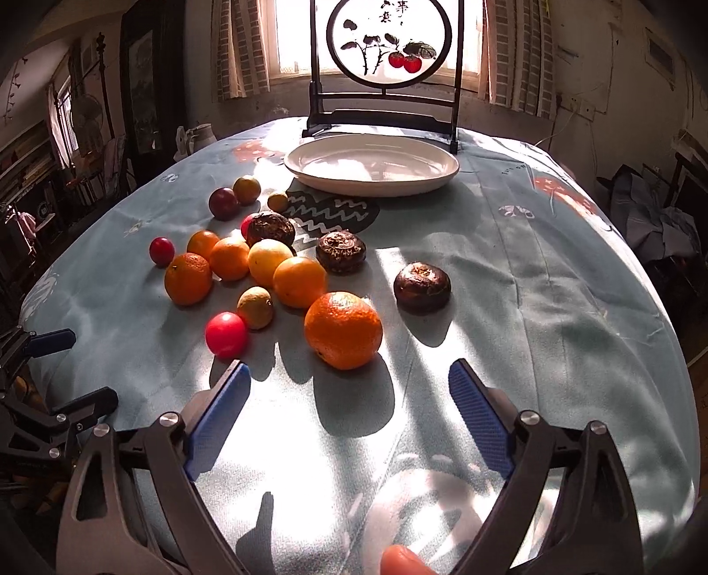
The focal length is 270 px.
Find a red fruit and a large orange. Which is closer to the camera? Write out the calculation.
Red fruit: at (160, 246), depth ≈ 23.1 cm
Large orange: at (343, 328), depth ≈ 13.9 cm
Compare the depths: 13.9 < 23.1
Closer to the camera: large orange
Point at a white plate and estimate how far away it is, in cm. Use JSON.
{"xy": [348, 164], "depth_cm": 40.2}
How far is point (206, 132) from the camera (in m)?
0.917
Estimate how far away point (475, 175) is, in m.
0.386
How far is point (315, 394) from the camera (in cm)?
14.7
